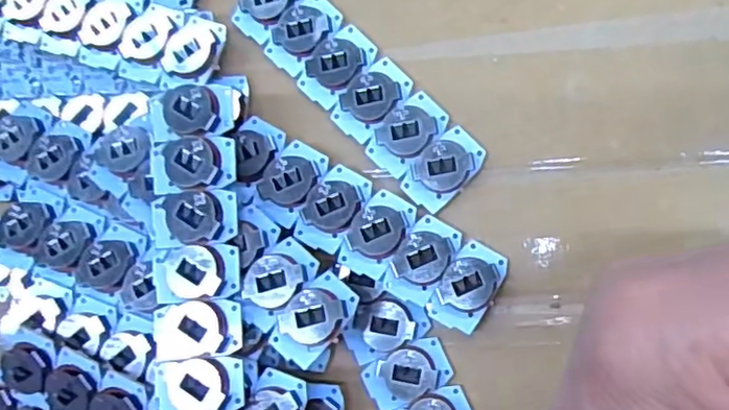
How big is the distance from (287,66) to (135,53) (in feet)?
0.176

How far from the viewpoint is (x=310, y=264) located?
0.217 meters

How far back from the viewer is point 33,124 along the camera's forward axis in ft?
0.871

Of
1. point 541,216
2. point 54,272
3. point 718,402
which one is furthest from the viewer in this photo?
point 54,272

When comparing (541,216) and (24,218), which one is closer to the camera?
(541,216)

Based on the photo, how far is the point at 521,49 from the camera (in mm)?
218

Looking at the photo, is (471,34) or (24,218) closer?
(471,34)

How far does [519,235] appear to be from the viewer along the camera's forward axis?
0.213 meters

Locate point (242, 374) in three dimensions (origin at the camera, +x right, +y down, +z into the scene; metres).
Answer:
(-0.037, 0.055, 0.214)

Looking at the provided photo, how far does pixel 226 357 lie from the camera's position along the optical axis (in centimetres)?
21.2

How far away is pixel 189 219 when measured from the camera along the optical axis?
22.1cm

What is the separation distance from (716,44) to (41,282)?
245 mm

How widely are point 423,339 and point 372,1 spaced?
0.123 m

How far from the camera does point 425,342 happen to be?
219 millimetres

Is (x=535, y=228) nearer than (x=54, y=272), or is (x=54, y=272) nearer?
(x=535, y=228)

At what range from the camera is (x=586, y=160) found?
0.208m

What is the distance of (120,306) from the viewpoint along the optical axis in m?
0.237

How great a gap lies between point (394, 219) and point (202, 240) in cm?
6.2

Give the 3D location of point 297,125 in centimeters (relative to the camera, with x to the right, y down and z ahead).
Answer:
(-2.2, -2.8, 24.2)

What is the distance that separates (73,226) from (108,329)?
0.041 m

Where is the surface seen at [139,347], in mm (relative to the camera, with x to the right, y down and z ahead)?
(-72, 48, 229)

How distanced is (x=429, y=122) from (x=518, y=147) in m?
0.032

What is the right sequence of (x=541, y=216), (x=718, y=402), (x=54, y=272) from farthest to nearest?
(x=54, y=272) → (x=541, y=216) → (x=718, y=402)
